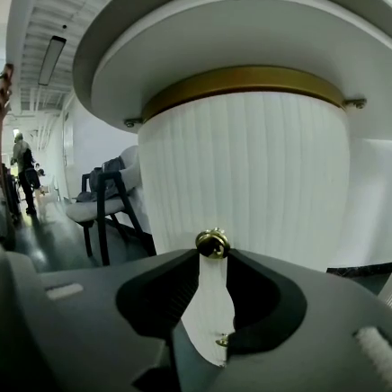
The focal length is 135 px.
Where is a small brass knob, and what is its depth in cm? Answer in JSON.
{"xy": [213, 243], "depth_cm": 10.6}
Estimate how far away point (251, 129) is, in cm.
9.5
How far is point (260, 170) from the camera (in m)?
0.10
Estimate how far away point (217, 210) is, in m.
0.11
